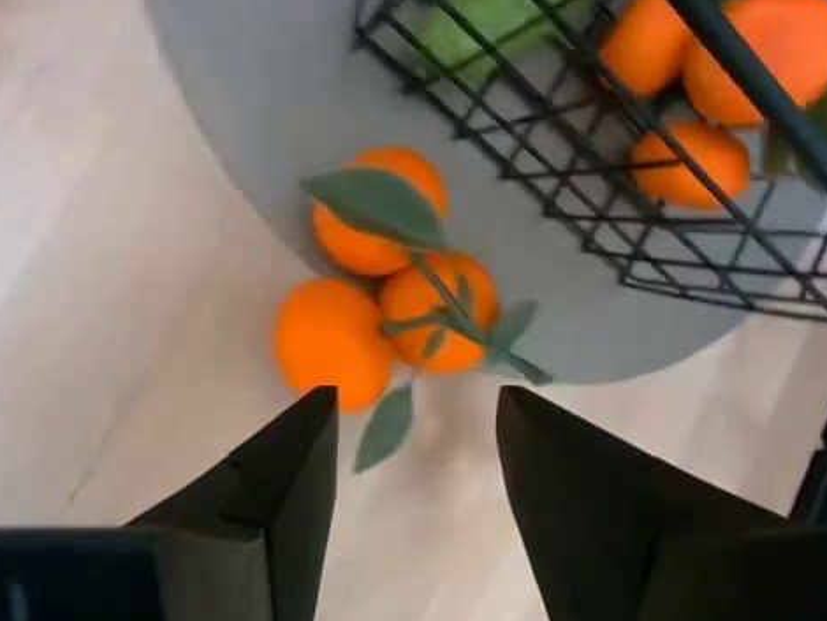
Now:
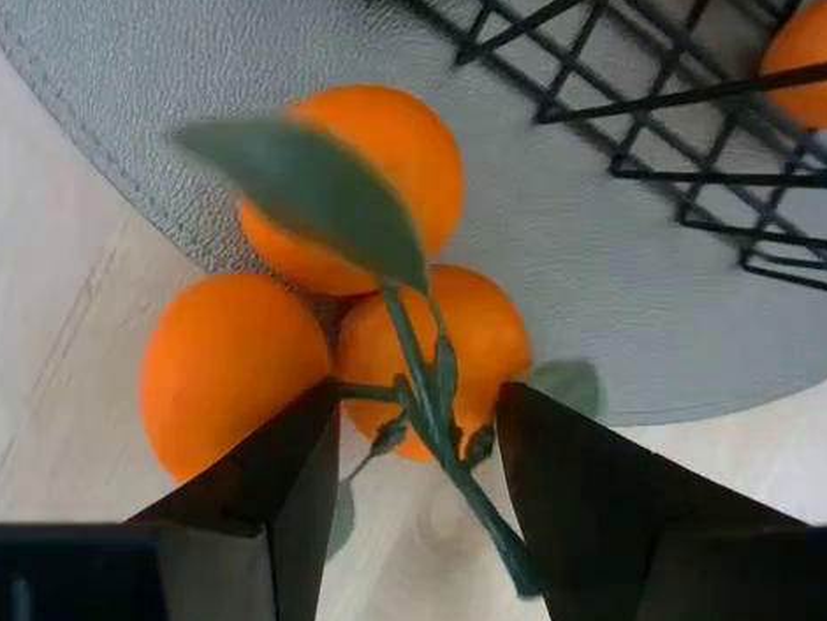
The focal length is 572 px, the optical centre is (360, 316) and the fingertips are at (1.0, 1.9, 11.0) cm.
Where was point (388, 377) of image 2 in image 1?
[423, 309]
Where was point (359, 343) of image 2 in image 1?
[397, 298]
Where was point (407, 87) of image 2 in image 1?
[422, 149]
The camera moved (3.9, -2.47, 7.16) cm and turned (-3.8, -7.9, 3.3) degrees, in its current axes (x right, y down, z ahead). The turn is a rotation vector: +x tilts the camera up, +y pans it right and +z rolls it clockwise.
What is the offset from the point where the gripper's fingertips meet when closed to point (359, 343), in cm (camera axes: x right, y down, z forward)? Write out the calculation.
Match in image 1: (397, 298)
Lens distortion: small
Without the rotation = (397, 298) rotated by (3.8, 7.9, -3.3) degrees = (476, 255)
Parallax in x = 476 − 359 = 117 px
Pixels from centre = 476 − 360 = 116 px
Depth = (focal length × move right − pixels from centre × move ahead) / parallax = (572 × 3.9 − 116 × 7.16) / 117 = (2230.8 − 830.56) / 117 = 1400.24 / 117 = 12.0 cm
Right of the camera = (x − centre x) × depth / focal length = (359 − 360) × 12.0 / 572 = 0.0 cm
Down from the camera = (y − centre y) × depth / focal length = (343 − 316) × 12.0 / 572 = 0.6 cm
From the fingertips = (right, down, depth) − fingertips = (0.0, 0.6, 12.0) − (1.0, 1.9, 11.0) = (-1.0, -1.3, 1.0) cm
Between the fingers? maybe
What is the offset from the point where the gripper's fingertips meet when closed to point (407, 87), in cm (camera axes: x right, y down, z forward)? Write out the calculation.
Match in image 1: (422, 149)
Lens distortion: small
Without the rotation = (422, 149) rotated by (3.8, 7.9, -3.3) degrees = (494, 96)
Parallax in x = 494 − 407 = 87 px
Pixels from centre = 494 − 360 = 134 px
Depth = (focal length × move right − pixels from centre × move ahead) / parallax = (572 × 3.9 − 134 × 7.16) / 87 = (2230.8 − 959.44) / 87 = 1271.36 / 87 = 14.6 cm
Right of the camera = (x − centre x) × depth / focal length = (407 − 360) × 14.6 / 572 = 1.2 cm
Down from the camera = (y − centre y) × depth / focal length = (87 − 316) × 14.6 / 572 = -5.8 cm
From the fingertips = (right, down, depth) − fingertips = (1.2, -5.8, 14.6) − (1.0, 1.9, 11.0) = (0.2, -7.7, 3.6) cm
Between the fingers? no
